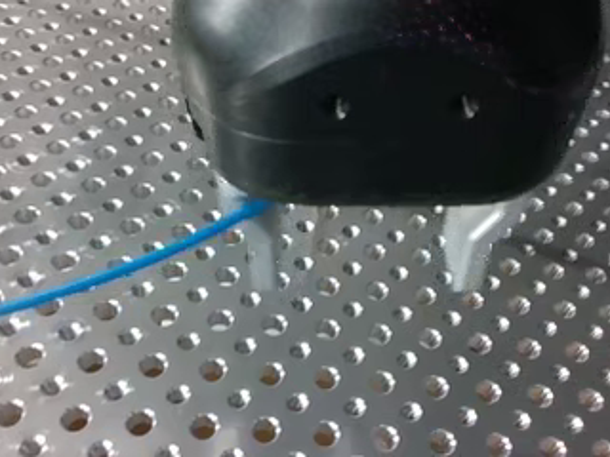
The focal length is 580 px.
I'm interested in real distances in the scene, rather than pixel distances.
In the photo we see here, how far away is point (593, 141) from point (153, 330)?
9.87 inches

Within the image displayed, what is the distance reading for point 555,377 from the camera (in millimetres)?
217

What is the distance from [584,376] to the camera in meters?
0.219

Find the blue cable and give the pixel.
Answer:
(82, 280)

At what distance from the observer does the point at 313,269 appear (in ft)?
0.770

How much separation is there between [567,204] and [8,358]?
247mm

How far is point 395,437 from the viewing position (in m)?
0.194

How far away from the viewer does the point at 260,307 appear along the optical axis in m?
0.220

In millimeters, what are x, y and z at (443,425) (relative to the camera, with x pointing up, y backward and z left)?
(-69, -199, -48)

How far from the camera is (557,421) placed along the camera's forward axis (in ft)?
0.675

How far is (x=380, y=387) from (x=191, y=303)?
7.6cm

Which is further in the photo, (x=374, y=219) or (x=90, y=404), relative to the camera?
(x=374, y=219)

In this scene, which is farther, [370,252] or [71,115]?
[71,115]

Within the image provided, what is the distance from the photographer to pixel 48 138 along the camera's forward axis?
0.262 metres

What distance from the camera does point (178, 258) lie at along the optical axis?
0.230 meters

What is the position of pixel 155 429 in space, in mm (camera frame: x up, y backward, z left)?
(-64, -186, 48)

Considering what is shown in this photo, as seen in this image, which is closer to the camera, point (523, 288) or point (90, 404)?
point (90, 404)

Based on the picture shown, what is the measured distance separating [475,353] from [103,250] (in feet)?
0.488
